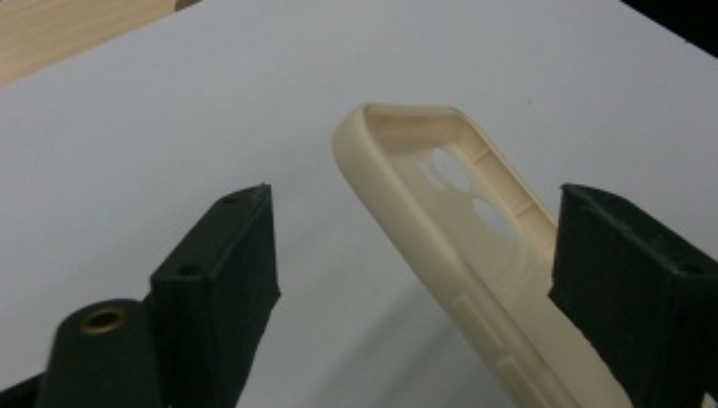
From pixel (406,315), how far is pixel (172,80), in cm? Approx. 18.9 cm.
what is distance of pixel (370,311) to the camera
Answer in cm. Approx. 23.1 cm.
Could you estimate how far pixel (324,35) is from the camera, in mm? Approx. 325 mm.
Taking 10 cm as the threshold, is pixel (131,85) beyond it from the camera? Yes.
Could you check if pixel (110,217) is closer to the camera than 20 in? Yes.
